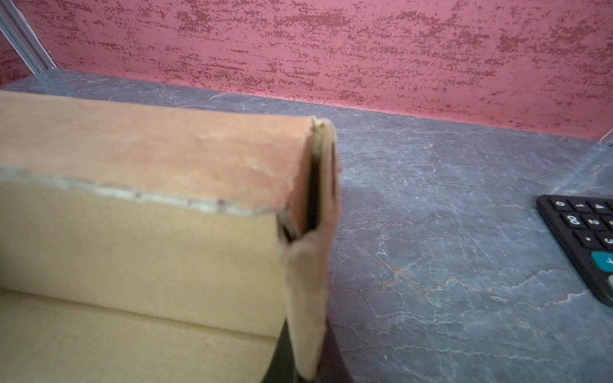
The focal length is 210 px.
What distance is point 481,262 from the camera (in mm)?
210

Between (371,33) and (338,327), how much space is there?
1.288ft

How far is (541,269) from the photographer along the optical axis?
0.207 meters

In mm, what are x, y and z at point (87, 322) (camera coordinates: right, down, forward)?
(-157, 93, 157)

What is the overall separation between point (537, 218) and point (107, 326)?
427 millimetres

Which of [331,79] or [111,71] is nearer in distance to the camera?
[331,79]

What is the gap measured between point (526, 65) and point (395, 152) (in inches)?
9.83

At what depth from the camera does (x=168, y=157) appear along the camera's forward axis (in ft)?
0.198

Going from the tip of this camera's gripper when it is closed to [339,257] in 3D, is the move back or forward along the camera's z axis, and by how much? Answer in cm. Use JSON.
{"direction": "forward", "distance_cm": 11.5}

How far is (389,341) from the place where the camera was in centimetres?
16.4

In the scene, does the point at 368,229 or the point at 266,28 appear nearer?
the point at 368,229

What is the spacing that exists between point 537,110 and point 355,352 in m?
0.494

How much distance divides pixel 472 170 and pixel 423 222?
0.435 feet

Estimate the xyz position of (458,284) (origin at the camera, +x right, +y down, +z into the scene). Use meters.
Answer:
(0.141, 0.084, 0.195)

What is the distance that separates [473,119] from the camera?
408mm

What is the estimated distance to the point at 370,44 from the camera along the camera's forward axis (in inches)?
14.23

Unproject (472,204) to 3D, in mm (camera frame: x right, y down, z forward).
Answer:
(204, 21, 259)

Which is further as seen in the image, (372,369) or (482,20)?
(482,20)

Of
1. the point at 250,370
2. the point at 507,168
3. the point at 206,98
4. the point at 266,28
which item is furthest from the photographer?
the point at 206,98

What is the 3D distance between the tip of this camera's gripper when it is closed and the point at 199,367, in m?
0.104

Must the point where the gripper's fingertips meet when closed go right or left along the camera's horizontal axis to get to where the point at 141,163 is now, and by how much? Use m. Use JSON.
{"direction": "left", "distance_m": 0.042}

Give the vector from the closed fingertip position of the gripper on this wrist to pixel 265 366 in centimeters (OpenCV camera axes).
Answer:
(-2.3, 5.9, 4.5)

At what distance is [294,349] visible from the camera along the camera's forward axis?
0.065m

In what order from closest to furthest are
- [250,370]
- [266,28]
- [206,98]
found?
[250,370]
[266,28]
[206,98]

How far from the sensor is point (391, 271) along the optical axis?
0.201 metres

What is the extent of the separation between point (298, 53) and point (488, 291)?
41.4 cm

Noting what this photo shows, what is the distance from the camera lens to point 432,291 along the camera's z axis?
0.625 ft
